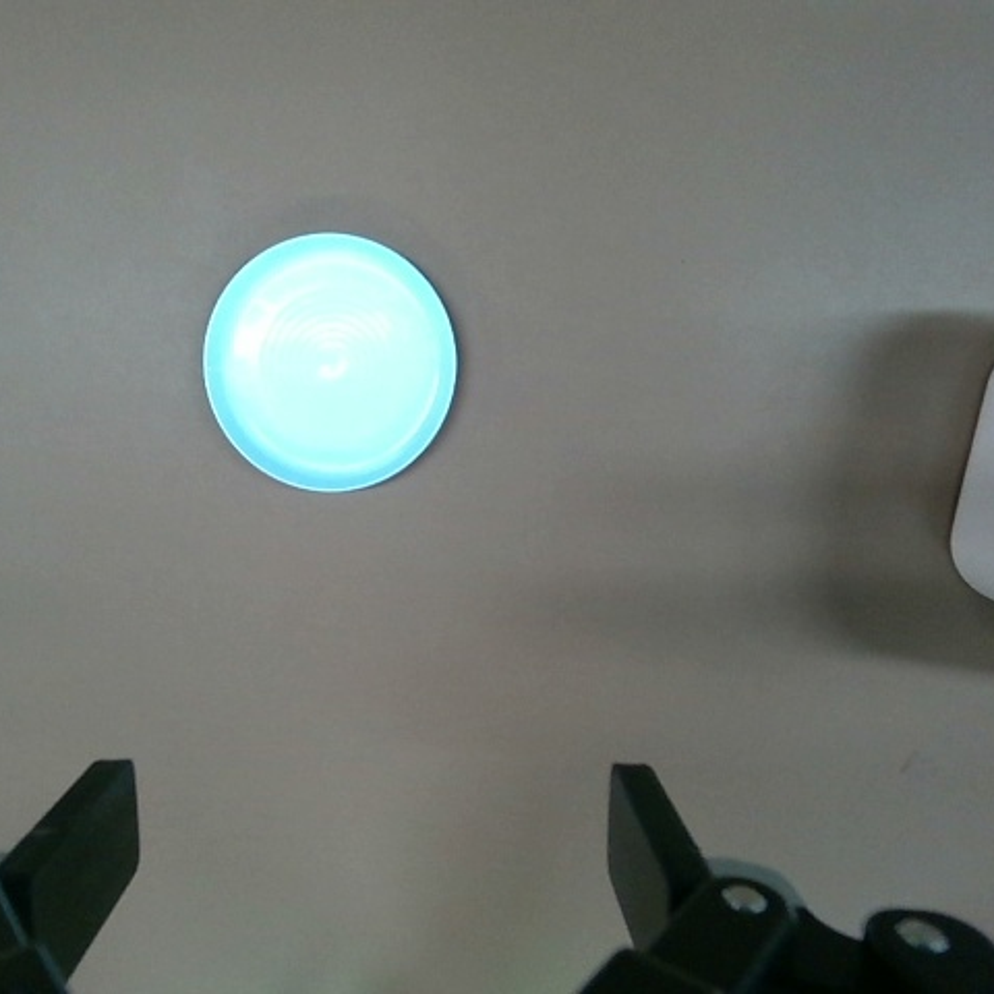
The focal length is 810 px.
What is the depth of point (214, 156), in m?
0.583
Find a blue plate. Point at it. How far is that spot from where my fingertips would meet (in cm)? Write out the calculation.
Where the fingertips would meet: at (372, 809), depth ≈ 16.4 cm
Blue plate: at (330, 361), depth ≈ 59.3 cm
Ahead = object depth − fingertip depth = 59.3 − 16.4 = 42.9 cm
Right of the fingertips ≈ -5.8 cm
Down from the fingertips ≈ -16.9 cm
Total distance = √(ahead² + right² + down²) = √(42.9² + (-5.8)² + (-16.9)²) = 46.5 cm
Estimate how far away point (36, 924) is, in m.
0.115
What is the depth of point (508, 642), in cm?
62.4
